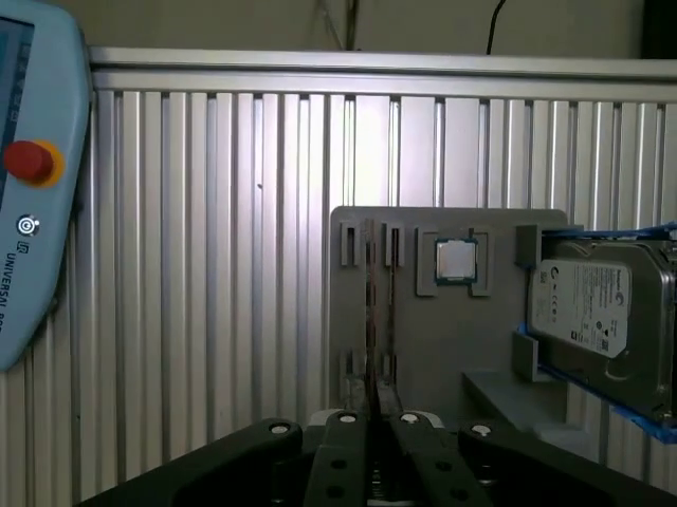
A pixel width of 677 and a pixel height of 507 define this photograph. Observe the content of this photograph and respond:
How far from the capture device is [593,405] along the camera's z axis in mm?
376

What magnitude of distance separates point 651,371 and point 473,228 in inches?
6.38

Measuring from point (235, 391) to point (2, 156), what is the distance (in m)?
0.263

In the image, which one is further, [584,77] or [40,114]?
[584,77]

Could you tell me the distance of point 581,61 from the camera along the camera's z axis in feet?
1.179

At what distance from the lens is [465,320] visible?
14.19 inches

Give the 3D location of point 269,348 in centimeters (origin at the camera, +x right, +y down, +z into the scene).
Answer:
(-6.1, 7.8, 36.6)

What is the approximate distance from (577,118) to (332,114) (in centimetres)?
21.7

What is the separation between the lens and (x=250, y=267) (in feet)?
1.190

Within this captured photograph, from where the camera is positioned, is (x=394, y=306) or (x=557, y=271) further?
(x=394, y=306)

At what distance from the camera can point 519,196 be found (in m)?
0.366

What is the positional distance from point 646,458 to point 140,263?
49.0 centimetres

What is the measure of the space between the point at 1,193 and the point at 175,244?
0.133 meters

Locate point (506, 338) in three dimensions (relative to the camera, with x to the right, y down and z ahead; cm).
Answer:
(14.5, 7.0, 36.2)

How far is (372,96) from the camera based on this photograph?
1.178 ft

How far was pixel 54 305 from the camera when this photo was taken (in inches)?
14.08

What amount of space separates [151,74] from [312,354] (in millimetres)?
276

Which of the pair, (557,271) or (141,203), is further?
(141,203)

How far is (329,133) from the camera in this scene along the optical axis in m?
0.360

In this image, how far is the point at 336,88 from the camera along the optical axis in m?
0.357

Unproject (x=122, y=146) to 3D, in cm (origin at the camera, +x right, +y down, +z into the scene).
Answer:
(-18.6, -9.6, 35.6)
